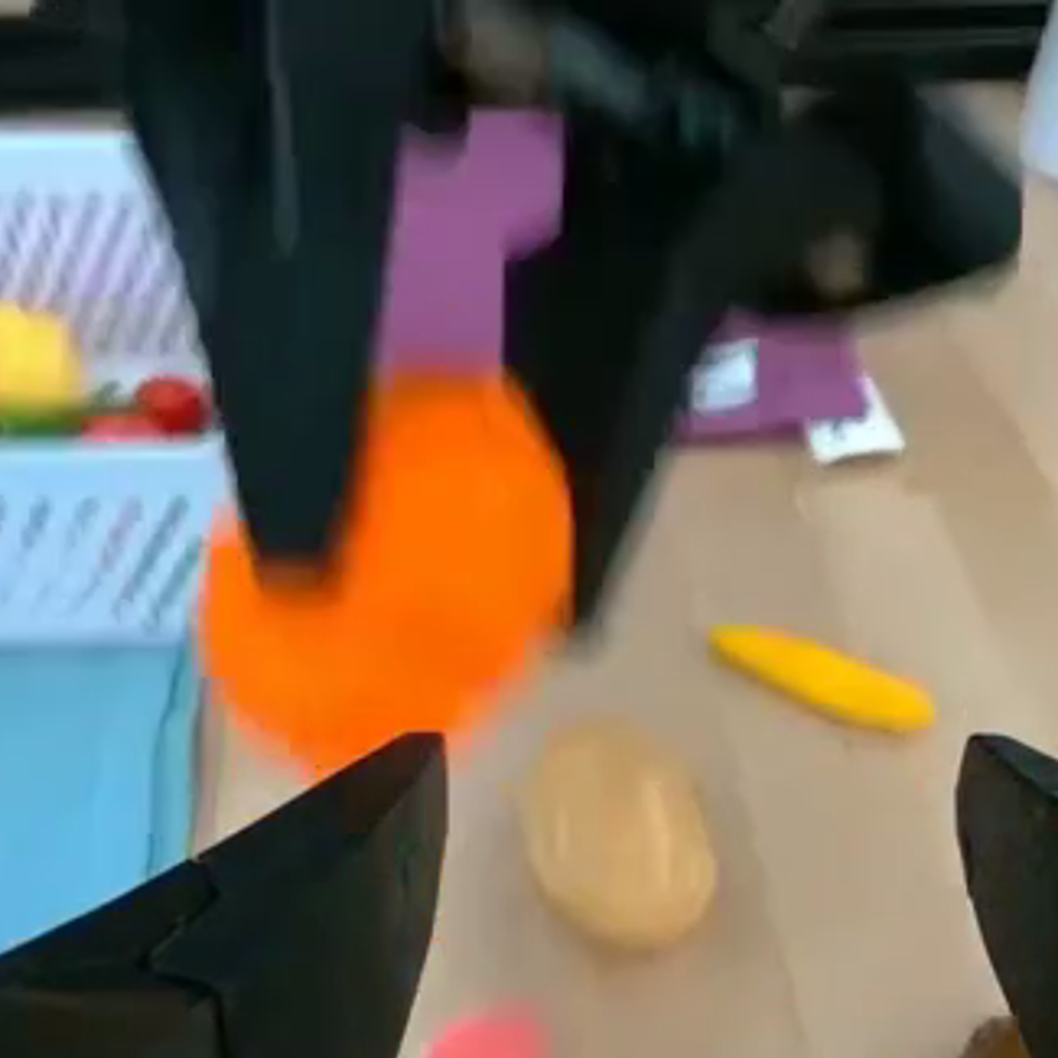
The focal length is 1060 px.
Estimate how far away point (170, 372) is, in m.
0.384
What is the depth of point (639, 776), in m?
0.251
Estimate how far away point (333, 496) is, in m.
0.116
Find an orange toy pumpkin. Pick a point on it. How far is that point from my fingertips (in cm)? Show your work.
Where the fingertips would meet: pixel (709, 781), depth: about 11.0 cm
Orange toy pumpkin: pixel (359, 655), depth: about 12.5 cm
Ahead = object depth - fingertip depth = 12.5 - 11.0 = 1.5 cm
Right of the fingertips: about -4.0 cm
Down from the fingertips: about -1.2 cm
Total distance = sqrt(ahead^2 + right^2 + down^2) = sqrt(1.5^2 + (-4.0)^2 + (-1.2)^2) = 4.4 cm
